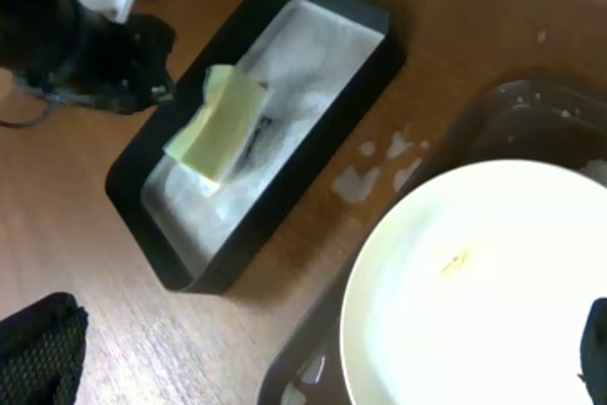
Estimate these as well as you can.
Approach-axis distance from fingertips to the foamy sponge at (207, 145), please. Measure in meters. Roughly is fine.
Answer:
0.30 m forward.
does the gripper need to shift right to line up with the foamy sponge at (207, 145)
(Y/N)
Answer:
N.
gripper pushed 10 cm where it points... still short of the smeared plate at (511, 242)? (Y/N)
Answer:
Y.
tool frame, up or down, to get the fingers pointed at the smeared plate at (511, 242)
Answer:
It's down.
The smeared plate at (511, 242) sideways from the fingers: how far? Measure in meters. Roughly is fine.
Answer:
It's 0.11 m to the right.
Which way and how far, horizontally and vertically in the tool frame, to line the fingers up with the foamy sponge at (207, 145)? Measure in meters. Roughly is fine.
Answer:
The gripper should go 0.10 m to the left and 0.11 m down.
